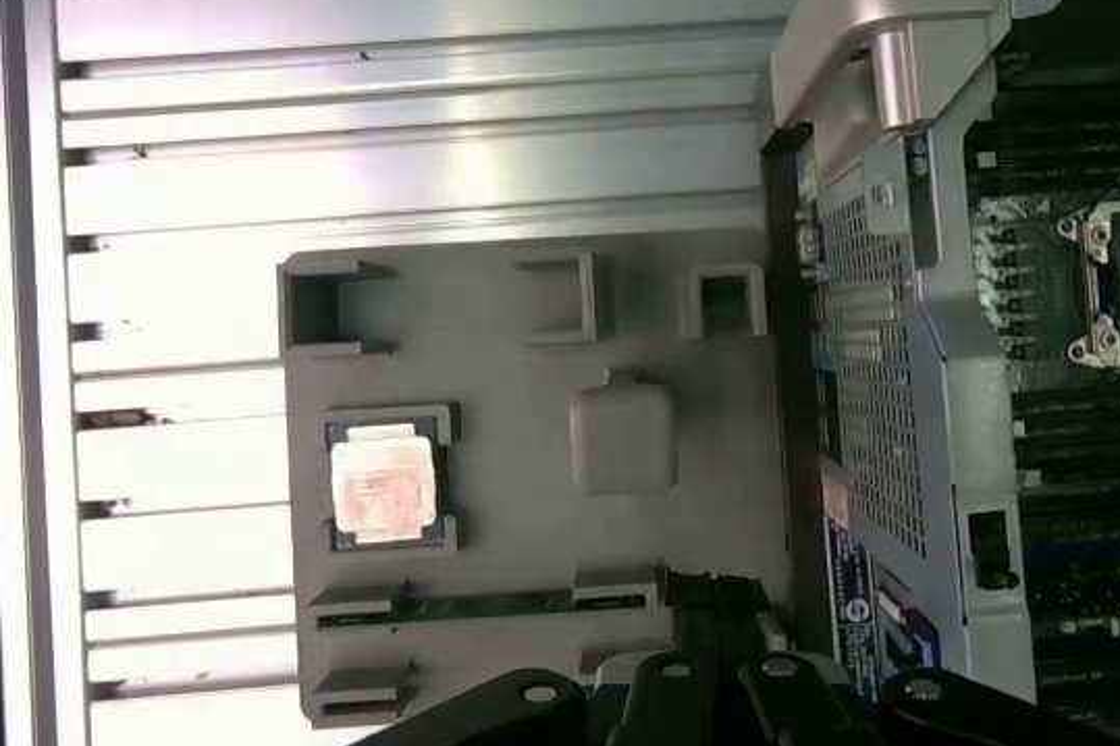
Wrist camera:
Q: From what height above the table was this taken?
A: ~37.1 cm.
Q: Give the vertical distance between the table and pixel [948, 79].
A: ~16.0 cm.
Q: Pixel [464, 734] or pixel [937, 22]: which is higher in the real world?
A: Pixel [464, 734].
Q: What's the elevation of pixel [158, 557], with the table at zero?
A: ~0.0 cm.
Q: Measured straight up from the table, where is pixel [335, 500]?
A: ~1.7 cm.
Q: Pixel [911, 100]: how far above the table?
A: ~15.7 cm.
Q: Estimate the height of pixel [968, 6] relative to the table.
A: ~16.3 cm.
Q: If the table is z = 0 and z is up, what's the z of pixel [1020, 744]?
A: ~27.2 cm.
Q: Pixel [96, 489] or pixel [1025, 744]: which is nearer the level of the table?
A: Pixel [96, 489].
